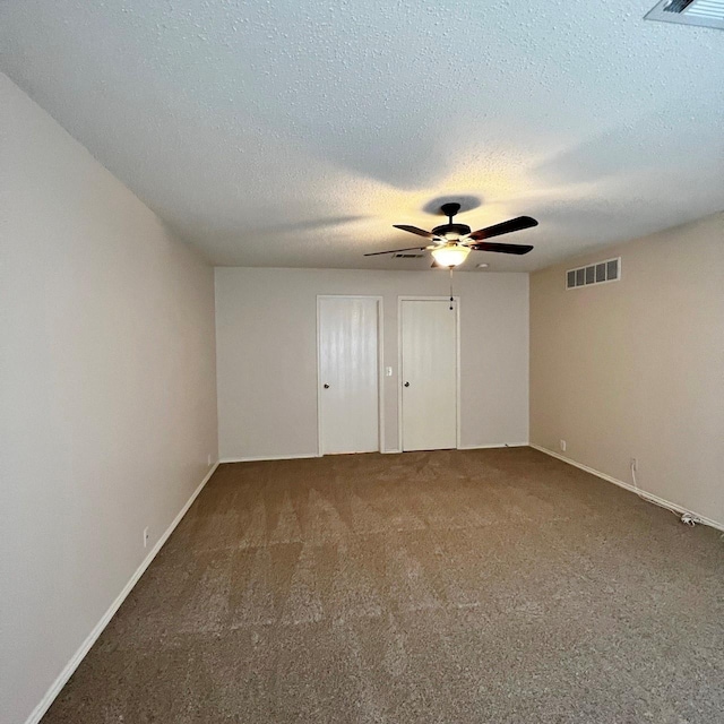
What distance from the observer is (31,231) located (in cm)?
150

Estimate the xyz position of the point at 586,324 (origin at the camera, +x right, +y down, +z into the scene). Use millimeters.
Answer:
(2470, -417, 4184)

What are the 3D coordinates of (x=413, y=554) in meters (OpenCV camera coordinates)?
(0.36, 1.33, 2.62)

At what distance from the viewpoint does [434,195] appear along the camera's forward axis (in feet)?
8.20

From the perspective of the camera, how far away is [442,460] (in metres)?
4.70

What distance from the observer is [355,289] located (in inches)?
193

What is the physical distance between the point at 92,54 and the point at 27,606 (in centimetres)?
198

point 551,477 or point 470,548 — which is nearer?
point 470,548

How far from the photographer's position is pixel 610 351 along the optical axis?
3.86m

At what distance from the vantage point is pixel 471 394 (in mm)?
5227

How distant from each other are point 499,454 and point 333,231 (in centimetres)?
353

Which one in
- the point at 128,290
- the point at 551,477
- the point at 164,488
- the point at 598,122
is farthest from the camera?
the point at 551,477

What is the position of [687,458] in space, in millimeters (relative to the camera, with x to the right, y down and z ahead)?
(2676, 796, 3129)

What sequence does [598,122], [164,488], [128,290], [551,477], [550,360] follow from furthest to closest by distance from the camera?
1. [550,360]
2. [551,477]
3. [164,488]
4. [128,290]
5. [598,122]

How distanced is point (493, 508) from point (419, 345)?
235 cm

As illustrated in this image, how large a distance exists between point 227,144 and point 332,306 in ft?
10.2

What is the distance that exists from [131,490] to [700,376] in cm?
419

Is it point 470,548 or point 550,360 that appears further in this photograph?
point 550,360

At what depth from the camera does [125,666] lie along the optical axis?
1717 mm

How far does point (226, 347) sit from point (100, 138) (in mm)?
3077

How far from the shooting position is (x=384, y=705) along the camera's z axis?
1524 mm

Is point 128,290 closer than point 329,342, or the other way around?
point 128,290

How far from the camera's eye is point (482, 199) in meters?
2.59
